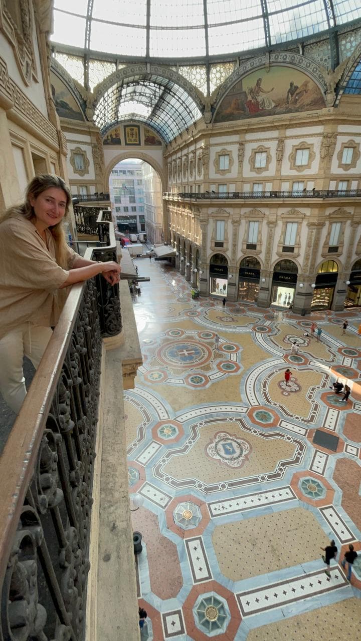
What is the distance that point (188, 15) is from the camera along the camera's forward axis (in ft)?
66.3

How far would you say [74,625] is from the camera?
133 cm

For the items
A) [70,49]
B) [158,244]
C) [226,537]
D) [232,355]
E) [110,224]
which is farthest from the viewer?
[158,244]

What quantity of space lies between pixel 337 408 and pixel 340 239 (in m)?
12.8

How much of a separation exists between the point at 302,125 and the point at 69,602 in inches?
899

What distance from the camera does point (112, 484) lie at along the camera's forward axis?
272 centimetres

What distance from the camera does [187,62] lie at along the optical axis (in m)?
21.4

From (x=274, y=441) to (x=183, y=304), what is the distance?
14.1m

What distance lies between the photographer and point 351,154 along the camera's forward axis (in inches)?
734

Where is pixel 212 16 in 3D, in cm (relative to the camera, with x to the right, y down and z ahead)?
(204, -1955, 1988)

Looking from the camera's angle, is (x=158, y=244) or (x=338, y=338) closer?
(x=338, y=338)

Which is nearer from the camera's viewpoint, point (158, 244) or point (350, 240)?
point (350, 240)

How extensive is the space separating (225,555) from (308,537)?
2101 mm

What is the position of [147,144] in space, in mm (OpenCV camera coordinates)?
(-3900, -20553, 36219)

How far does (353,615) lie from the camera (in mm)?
6145

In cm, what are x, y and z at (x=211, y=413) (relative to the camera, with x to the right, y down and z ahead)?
(120, 355, 1181)

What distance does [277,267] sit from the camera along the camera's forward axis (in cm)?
2156

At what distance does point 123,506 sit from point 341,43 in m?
23.3

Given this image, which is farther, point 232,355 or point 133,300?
point 133,300

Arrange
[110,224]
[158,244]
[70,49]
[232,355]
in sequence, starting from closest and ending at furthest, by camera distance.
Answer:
1. [110,224]
2. [232,355]
3. [70,49]
4. [158,244]

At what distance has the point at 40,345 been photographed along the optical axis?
2.59 meters

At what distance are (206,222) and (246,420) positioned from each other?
16240 mm

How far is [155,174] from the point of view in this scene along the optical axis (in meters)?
44.3
